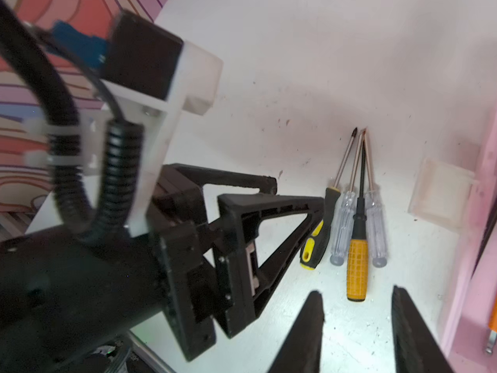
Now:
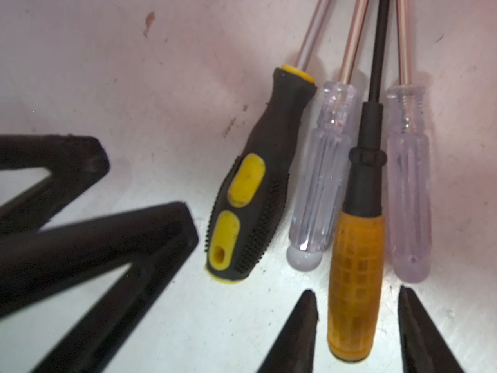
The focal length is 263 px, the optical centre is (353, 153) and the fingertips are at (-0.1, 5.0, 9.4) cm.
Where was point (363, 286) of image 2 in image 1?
[359, 265]
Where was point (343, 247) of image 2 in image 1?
[351, 250]
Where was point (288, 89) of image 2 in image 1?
[330, 194]
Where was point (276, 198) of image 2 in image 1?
[326, 236]
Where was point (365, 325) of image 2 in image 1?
[362, 284]
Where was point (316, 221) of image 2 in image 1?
[341, 244]
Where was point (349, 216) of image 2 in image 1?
[354, 239]
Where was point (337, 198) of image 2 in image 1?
[349, 235]
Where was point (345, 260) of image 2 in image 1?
[352, 255]
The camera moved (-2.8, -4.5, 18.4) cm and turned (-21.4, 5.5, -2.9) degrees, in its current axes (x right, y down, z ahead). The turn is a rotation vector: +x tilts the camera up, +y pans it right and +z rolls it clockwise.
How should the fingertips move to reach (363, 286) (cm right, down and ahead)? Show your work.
Match in image 1: (359, 265)
Lens distortion: small
Corrected for the turn = (359, 265) rotated by (21.4, -5.5, 2.9) degrees = (331, 160)
Disparity in y = 160 - 286 = -126 px
Pixels from centre = 160 - 153 = 7 px
Depth = (focal length * move down - pixels from centre * move ahead) / disparity = (263 * (-4.5) - 7 * 18.4) / (-126) = (-1183.5 - 128.8) / (-126) = -1312.3 / (-126) = 10.4 cm
Right of the camera: about 0.4 cm
Down from the camera: about 4.9 cm
Offset = (right, down, depth) - fingertips = (0.4, 4.9, 10.4) - (-0.1, 5.0, 9.4) = (0.5, -0.1, 1.0) cm
Would closing now pinch that exact spot? maybe
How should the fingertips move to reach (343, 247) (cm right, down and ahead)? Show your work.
Match in image 1: (351, 250)
Lens distortion: small, but non-square pixels can throw off triangulation
Estimated depth: about 10.3 cm
Right of the camera: about -0.4 cm
Down from the camera: about 3.4 cm
Offset = (right, down, depth) - fingertips = (-0.4, 3.4, 10.3) - (-0.1, 5.0, 9.4) = (-0.3, -1.6, 0.9) cm
Would closing now pinch that exact spot? maybe
